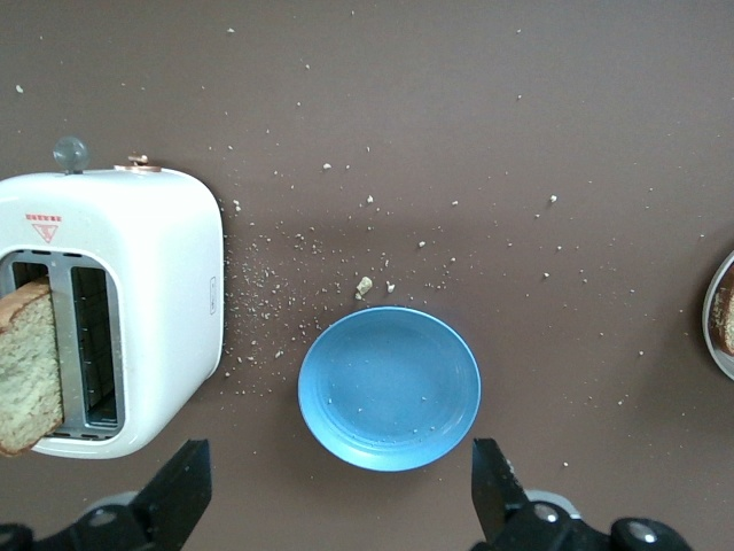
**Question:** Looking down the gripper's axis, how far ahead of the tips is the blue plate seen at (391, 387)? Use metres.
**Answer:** 0.331 meters.

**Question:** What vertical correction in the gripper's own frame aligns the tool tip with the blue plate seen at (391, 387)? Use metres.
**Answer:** 0.088 meters down.

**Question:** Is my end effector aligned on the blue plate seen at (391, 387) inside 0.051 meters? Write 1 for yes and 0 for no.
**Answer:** 0

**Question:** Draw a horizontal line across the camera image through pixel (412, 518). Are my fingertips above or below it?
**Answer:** Above.

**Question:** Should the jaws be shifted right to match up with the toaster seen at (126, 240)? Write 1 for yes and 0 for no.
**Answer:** 0

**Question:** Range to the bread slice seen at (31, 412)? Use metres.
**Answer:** 0.313 meters.

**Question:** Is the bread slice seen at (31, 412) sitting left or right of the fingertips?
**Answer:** Left.

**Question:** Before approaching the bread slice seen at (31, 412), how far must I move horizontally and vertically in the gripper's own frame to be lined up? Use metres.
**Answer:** 0.231 meters left / 0.045 meters down.

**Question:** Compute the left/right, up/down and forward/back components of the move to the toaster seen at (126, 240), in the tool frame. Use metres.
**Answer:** 0.159 meters left / 0.077 meters up / 0.148 meters forward.

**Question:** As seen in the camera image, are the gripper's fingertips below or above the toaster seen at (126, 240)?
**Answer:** Below.

